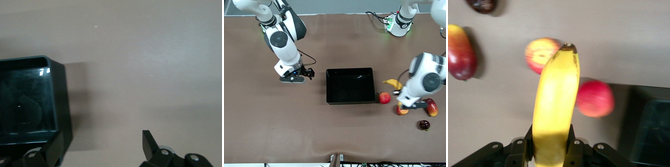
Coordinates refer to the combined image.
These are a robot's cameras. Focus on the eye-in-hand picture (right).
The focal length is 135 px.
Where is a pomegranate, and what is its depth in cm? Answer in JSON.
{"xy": [595, 98], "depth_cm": 25.8}
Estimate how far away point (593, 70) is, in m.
0.31
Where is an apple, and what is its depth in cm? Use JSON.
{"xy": [541, 54], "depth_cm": 24.9}
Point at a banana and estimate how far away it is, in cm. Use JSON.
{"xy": [555, 111], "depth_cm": 11.7}
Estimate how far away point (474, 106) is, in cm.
37.9
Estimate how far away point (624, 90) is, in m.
0.32
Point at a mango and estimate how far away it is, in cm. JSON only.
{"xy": [461, 52], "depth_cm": 28.4}
